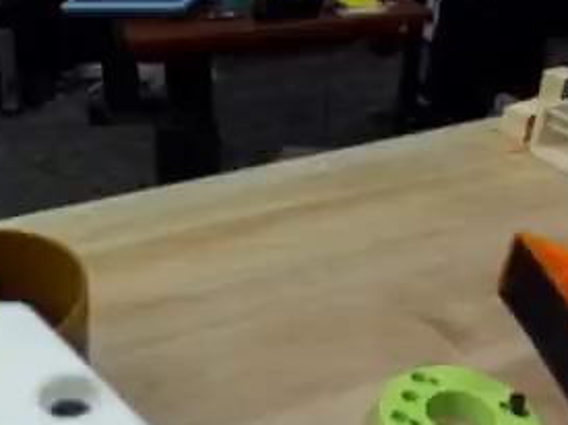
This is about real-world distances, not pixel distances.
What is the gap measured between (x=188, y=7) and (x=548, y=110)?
3.304ft

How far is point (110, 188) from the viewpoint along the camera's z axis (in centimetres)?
258.7

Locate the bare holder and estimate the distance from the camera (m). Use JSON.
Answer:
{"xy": [56, 285], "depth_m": 0.459}

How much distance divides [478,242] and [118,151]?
2.352m

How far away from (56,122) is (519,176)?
8.655 ft

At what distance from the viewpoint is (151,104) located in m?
3.013

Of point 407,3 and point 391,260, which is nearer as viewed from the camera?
point 391,260

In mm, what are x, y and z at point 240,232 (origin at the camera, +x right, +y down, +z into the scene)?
(-39, 17, 660)

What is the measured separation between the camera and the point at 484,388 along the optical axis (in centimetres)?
47.4

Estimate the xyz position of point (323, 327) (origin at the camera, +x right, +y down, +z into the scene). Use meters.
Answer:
(0.027, 0.082, 0.550)

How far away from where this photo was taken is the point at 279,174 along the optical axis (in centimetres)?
75.9

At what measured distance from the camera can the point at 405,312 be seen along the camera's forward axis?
0.571 metres

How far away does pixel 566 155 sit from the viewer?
79.1 centimetres

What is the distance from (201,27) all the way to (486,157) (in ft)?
3.005

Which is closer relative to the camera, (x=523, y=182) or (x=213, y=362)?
(x=213, y=362)

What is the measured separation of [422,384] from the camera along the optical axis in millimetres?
475

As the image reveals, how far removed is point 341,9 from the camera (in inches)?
66.61

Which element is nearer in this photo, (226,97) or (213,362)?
(213,362)
